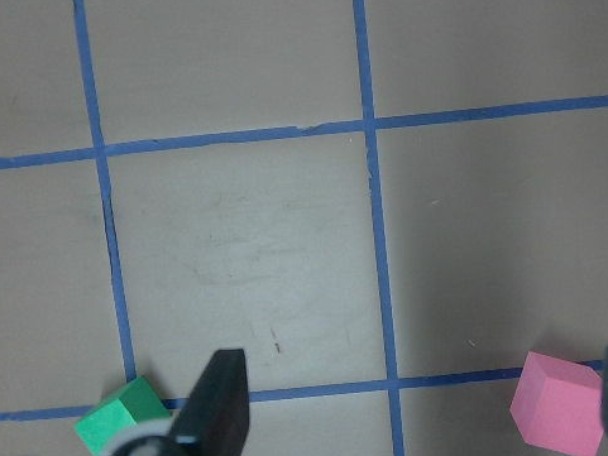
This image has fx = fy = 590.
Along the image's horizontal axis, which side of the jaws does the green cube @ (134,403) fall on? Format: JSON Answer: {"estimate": "left"}
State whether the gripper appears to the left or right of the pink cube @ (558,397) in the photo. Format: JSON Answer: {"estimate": "left"}
